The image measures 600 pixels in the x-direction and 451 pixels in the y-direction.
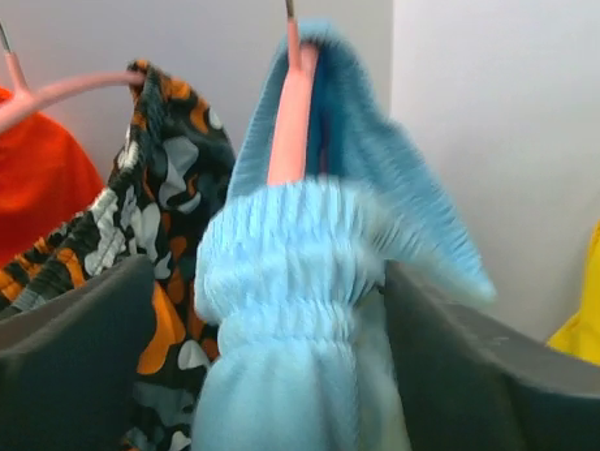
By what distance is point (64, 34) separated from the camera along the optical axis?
342 millimetres

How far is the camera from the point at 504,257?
576mm

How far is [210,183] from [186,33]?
145 millimetres

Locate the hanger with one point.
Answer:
(290,121)

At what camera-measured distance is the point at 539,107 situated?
490 millimetres

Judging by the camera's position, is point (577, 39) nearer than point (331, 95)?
No

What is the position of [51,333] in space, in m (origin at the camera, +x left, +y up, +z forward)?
(0.044, -0.019, 0.088)

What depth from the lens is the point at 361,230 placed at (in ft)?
0.497

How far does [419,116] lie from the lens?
1.955ft

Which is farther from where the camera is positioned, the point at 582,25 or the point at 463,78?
the point at 463,78

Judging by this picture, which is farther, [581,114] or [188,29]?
[581,114]

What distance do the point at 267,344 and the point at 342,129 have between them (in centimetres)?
10.5

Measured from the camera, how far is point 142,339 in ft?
0.473

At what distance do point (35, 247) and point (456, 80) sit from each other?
454 mm

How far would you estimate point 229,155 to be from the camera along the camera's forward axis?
0.355 metres

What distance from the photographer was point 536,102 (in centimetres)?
49.0

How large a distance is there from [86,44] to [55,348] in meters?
0.323

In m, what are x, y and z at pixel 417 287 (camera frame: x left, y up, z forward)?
(-0.027, -0.014, 0.119)
